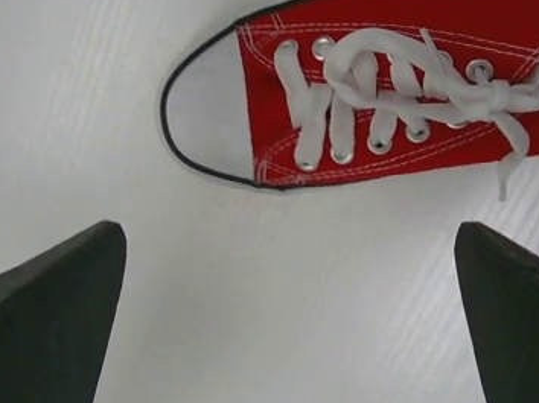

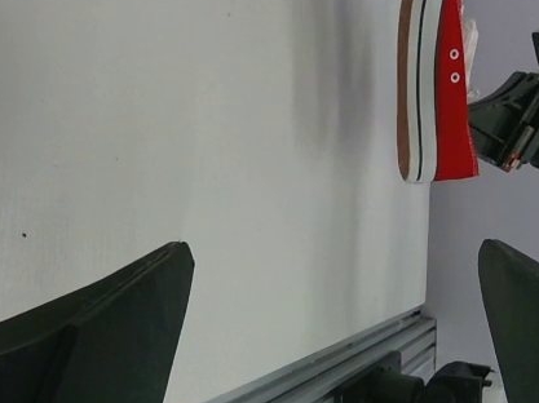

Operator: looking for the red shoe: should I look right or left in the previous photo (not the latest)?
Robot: Right.
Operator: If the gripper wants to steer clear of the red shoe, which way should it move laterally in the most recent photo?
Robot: Left.
